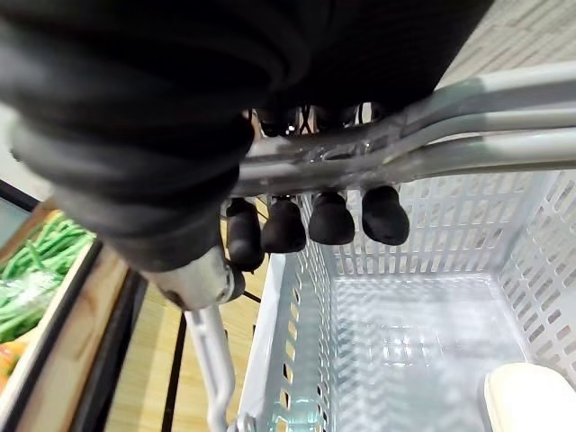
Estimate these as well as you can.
farther of the surface at (x=251, y=391) and the surface at (x=144, y=264) ... surface at (x=251, y=391)
depth of the surface at (x=325, y=324) (metres) ... 0.309
depth to the surface at (x=213, y=266) (metres) ... 0.084
distance from camera to the surface at (x=462, y=98) (metres) ... 0.078
the surface at (x=328, y=174) → the surface at (x=462, y=98) length (metres) ... 0.045
